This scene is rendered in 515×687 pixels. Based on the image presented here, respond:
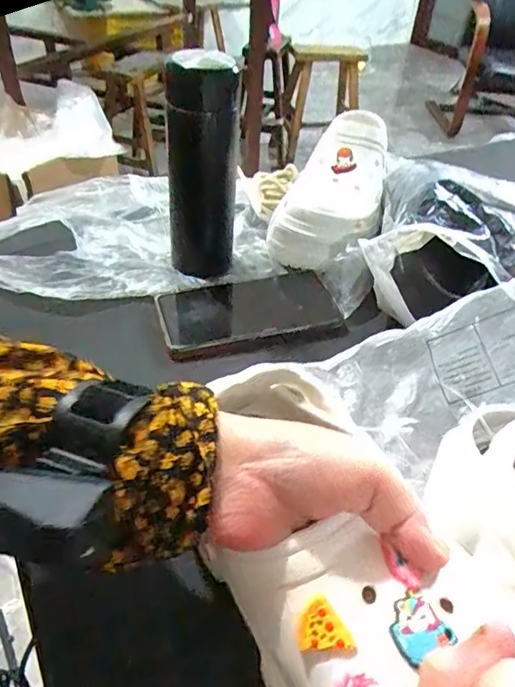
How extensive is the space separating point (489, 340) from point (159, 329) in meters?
0.280

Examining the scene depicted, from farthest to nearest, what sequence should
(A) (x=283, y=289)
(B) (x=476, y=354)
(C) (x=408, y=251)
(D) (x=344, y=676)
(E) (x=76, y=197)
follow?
(E) (x=76, y=197) > (A) (x=283, y=289) > (C) (x=408, y=251) > (B) (x=476, y=354) > (D) (x=344, y=676)

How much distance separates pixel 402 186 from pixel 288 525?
395 millimetres

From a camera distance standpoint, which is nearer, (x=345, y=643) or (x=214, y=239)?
(x=345, y=643)

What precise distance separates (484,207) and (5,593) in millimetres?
1114

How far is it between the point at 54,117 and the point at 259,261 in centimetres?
142.4

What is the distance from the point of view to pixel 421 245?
1.535 ft

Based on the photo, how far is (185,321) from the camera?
501 millimetres

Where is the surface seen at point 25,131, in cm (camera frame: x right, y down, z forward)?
(-82.0, -74.9, 190.2)

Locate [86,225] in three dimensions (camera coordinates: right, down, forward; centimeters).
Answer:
(-17.9, -12.3, 56.4)

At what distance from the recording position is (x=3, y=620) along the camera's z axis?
1.051 meters

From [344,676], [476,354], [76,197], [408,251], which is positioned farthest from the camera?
[76,197]

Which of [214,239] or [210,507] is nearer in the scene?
[210,507]

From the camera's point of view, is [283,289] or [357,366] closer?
[357,366]

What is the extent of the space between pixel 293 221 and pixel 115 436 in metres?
0.342

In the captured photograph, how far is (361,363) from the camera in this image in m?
0.424

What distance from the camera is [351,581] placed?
231 millimetres

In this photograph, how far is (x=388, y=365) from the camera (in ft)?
1.387

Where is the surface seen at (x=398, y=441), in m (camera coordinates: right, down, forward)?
(0.105, 0.073, 0.401)

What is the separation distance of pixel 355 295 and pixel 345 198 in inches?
3.83

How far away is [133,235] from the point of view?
0.573 m

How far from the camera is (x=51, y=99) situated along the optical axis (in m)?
1.717

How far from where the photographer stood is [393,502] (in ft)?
0.764
